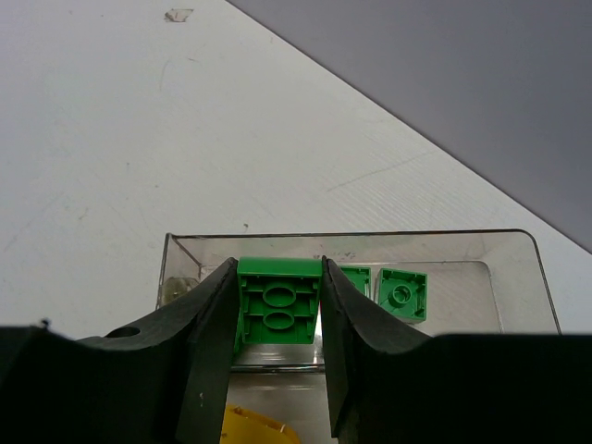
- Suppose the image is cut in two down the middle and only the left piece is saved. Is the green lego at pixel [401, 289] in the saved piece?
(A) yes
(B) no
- (B)
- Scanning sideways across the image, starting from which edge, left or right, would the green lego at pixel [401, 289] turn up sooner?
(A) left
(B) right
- (B)
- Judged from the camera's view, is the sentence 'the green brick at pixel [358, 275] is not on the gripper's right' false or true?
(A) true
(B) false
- (B)
